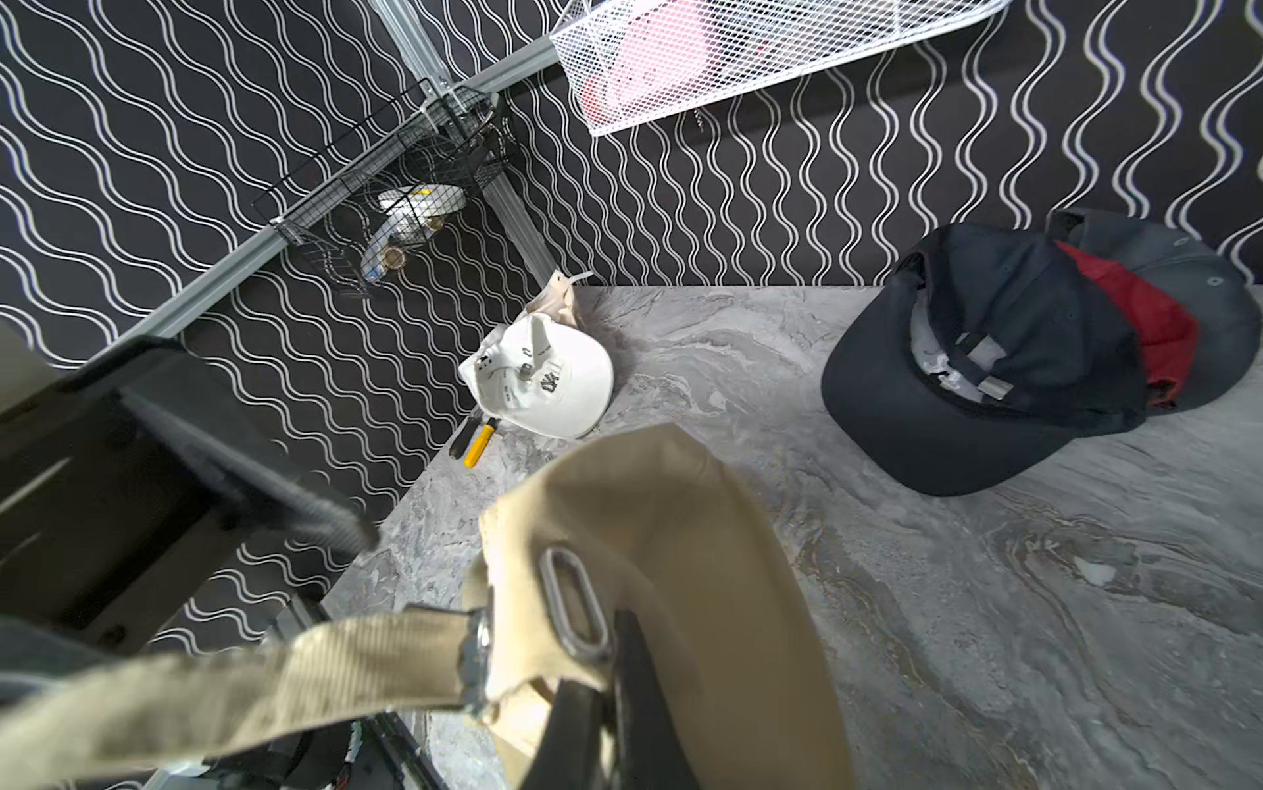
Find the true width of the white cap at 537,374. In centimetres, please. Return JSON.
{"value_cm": 23.8}
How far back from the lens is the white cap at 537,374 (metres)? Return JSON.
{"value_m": 0.758}
